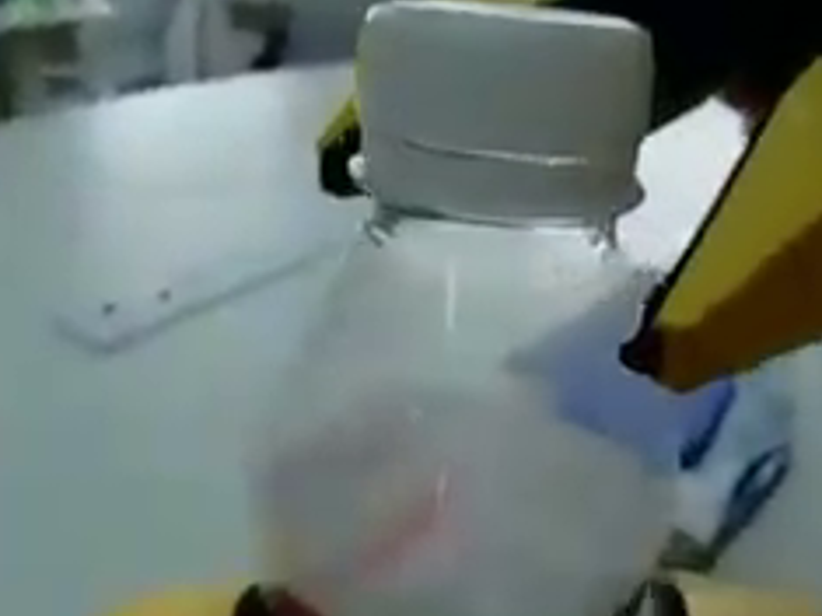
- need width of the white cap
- Around 2.1 cm
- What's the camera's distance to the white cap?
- Around 6.9 cm
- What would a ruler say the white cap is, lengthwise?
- Around 3.0 cm
